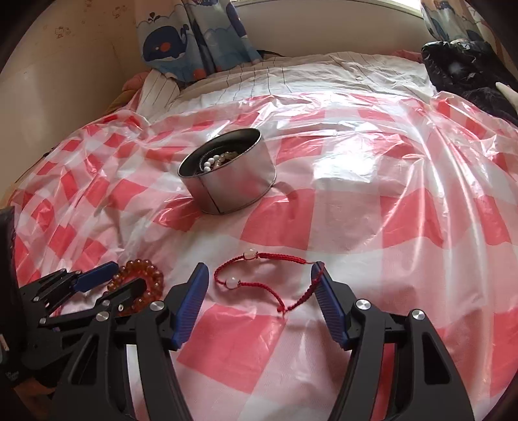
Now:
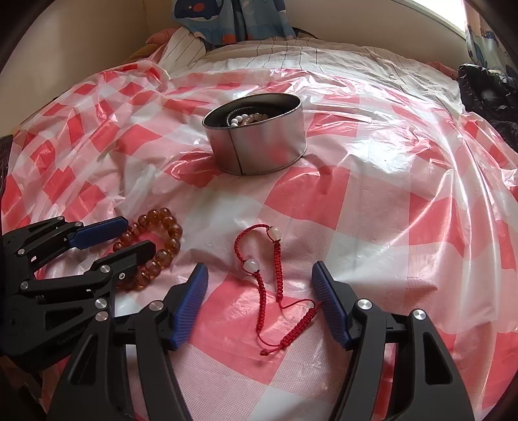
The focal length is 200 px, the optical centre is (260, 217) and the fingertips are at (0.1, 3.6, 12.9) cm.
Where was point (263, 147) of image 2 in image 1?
[234, 185]
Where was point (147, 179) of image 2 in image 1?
[140, 230]
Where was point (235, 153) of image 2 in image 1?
[210, 196]
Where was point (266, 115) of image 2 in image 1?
[235, 152]
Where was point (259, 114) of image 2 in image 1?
[229, 152]
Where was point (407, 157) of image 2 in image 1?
[374, 160]
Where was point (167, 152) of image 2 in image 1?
[154, 203]
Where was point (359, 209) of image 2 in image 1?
[329, 224]
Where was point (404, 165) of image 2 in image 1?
[371, 170]
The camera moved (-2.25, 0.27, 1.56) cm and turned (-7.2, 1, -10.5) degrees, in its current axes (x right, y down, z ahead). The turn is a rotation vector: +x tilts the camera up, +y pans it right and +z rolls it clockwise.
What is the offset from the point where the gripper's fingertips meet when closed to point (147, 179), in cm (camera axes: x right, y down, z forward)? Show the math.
In image 1: (140, 230)
Lens distortion: too large to triangulate
Depth: about 17.3 cm
Right of the camera: about -11.1 cm
Down from the camera: about -3.8 cm
Offset = (right, down, depth) - fingertips = (-11.1, -3.8, 17.3) - (0.1, 3.6, 12.9) = (-11.2, -7.4, 4.4) cm
Between the fingers? no
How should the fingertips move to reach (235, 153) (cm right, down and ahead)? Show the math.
In image 1: (210, 196)
Lens distortion: small
Without the rotation = (210, 196) rotated by (7.2, -1, 10.5) degrees = (212, 161)
Shift in x = 212 - 235 = -23 px
Pixels from centre = 212 - 260 = -48 px
Depth = (focal length * move right - pixels from centre * move ahead) / shift = (200 * (-2.25) - (-48) * 1.56) / (-23) = (-450 - (-74.88)) / (-23) = -375.12 / (-23) = 16.3 cm
Right of the camera: about -2.1 cm
Down from the camera: about -5.5 cm
Offset = (right, down, depth) - fingertips = (-2.1, -5.5, 16.3) - (0.1, 3.6, 12.9) = (-2.2, -9.1, 3.4) cm
Between the fingers? no
